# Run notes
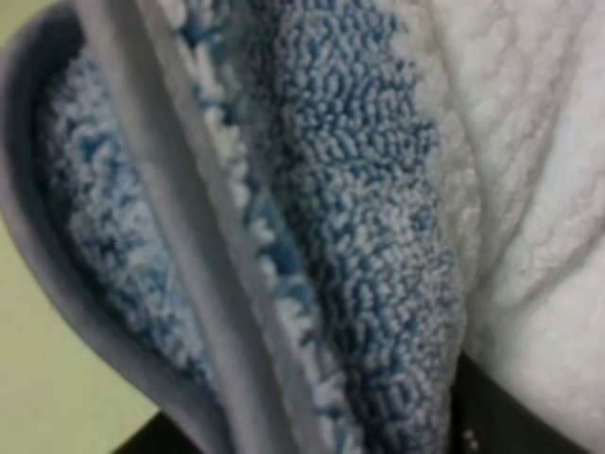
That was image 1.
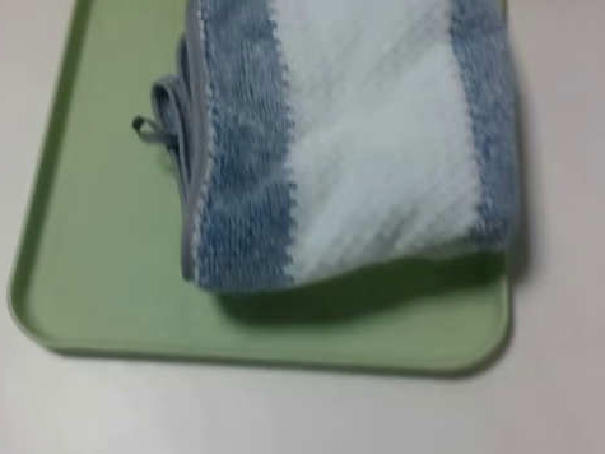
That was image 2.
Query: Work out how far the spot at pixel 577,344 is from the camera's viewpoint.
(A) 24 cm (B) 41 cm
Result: (B)
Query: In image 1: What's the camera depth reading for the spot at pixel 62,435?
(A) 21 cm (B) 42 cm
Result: (A)
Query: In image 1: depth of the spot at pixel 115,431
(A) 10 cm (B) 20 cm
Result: (B)
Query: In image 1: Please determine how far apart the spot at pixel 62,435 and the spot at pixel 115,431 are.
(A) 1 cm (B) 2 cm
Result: (B)
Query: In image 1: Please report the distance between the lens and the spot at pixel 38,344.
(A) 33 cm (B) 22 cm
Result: (B)
